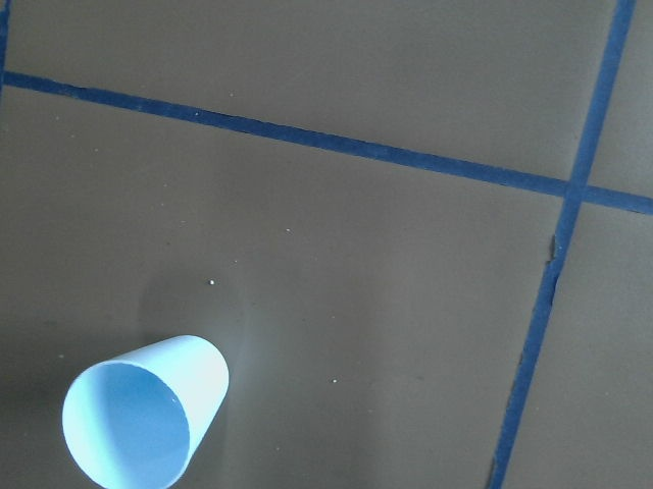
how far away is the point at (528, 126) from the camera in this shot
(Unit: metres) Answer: It's roughly 0.286 m from the lens.
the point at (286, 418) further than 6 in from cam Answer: yes
